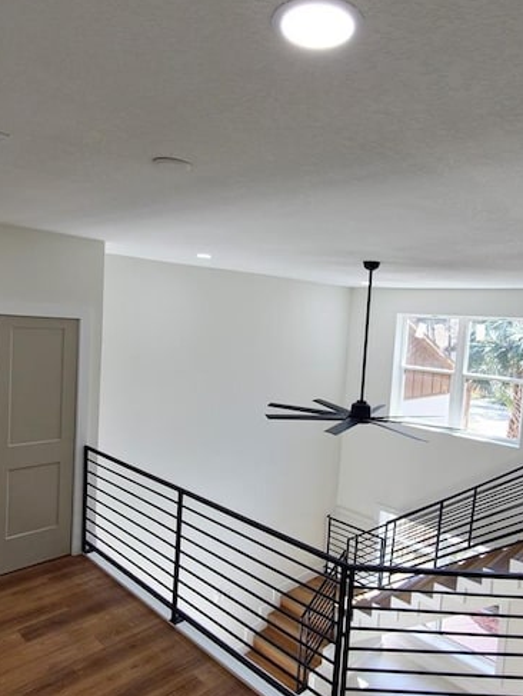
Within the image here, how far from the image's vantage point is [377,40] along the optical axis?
46.0 inches

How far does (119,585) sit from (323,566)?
5092 mm

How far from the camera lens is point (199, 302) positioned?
629cm

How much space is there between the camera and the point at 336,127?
1683mm

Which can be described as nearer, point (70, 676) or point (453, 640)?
point (70, 676)

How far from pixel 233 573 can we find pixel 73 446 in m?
3.67

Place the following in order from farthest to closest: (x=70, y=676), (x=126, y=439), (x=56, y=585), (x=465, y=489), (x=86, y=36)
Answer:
(x=465, y=489) > (x=126, y=439) > (x=56, y=585) > (x=70, y=676) > (x=86, y=36)

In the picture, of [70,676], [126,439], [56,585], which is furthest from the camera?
[126,439]

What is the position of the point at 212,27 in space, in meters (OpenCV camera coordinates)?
(-0.10, -0.67, 1.17)

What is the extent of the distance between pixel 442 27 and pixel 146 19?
60 centimetres

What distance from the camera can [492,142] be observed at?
67.1 inches

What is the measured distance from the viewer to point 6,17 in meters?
1.20

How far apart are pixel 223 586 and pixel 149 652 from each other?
13.1ft

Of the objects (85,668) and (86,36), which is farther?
(85,668)

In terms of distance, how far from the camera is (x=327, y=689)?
6596mm

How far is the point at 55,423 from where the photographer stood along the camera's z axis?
4374 mm

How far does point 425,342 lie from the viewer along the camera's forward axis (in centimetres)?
750

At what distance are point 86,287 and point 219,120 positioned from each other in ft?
9.96

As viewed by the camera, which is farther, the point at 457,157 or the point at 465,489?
the point at 465,489

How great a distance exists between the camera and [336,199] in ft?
8.43

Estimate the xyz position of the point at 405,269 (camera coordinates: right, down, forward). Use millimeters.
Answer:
(1384, -746, 5212)

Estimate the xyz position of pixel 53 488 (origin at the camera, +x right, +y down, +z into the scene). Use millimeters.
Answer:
(-1637, 1115, 4409)

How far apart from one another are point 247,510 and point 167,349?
2492 mm
